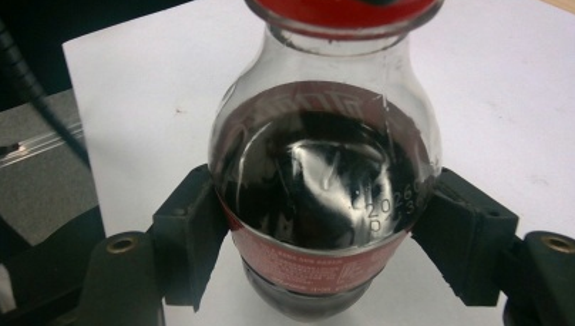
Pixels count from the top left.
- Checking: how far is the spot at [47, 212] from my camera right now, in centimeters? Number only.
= 82.0
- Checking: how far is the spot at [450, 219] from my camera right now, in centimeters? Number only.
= 8.0
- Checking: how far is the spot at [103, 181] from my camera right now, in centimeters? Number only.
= 23.9
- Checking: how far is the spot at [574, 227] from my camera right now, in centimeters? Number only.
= 18.7
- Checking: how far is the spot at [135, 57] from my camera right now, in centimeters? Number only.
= 33.6
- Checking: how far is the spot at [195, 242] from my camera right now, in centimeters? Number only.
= 7.4
